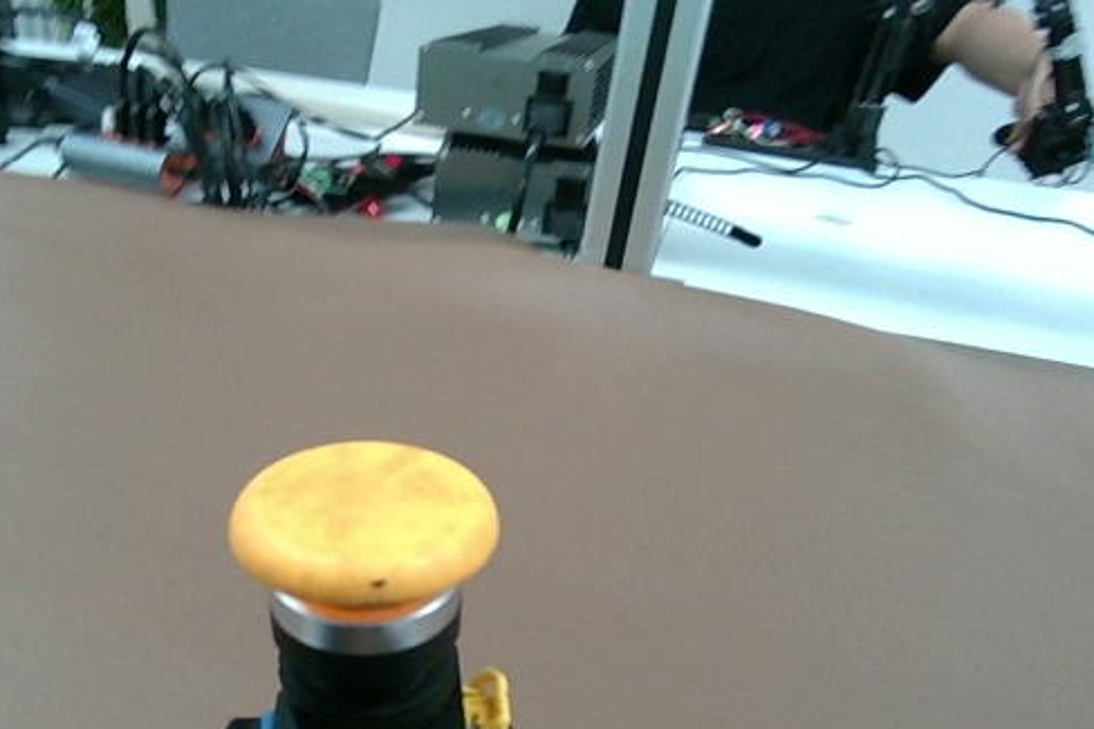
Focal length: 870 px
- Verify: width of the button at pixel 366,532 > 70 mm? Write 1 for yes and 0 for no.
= 0
